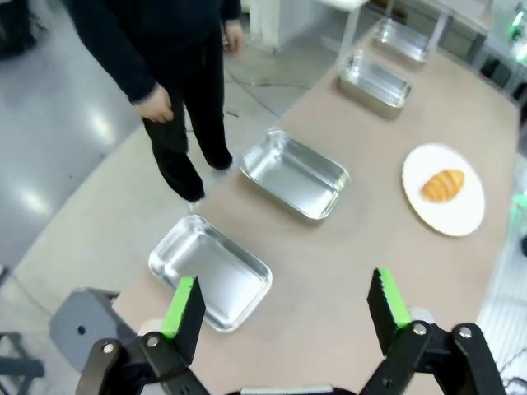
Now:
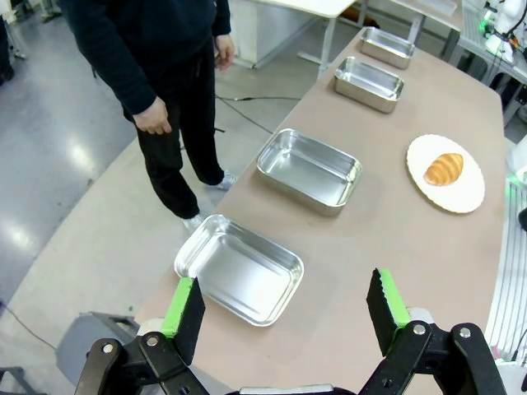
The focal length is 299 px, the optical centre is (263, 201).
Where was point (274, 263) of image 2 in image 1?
[248, 268]
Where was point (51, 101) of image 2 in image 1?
[70, 74]
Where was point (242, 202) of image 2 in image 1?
[225, 202]
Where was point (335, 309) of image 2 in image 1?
[302, 320]
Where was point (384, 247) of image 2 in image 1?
[363, 262]
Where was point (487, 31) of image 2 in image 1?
[514, 38]
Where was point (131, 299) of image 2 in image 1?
[131, 275]
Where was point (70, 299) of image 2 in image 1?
[73, 271]
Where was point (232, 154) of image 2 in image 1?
[243, 139]
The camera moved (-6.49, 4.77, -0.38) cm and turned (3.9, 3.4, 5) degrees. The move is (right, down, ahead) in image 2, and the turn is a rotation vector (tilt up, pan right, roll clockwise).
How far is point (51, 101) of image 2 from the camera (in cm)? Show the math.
Match in image 1: (70, 74)
Lens distortion: too large to triangulate
Depth by eye: about 206.5 cm
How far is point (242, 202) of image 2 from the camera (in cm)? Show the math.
Match in image 1: (225, 202)
Lens distortion: small
Without the rotation = (225, 202) rotated by (-3.9, -3.4, -5) degrees = (208, 227)
Parallax in x = 208 - 242 = -34 px
Pixels from centre = 208 - 263 = -55 px
Depth = (focal length * move right - pixels from centre * move ahead) / parallax = (299 * (-6.49) - (-55) * (-0.38)) / (-34) = (-1940.51 - 20.9) / (-34) = -1961.41 / (-34) = 57.7 cm
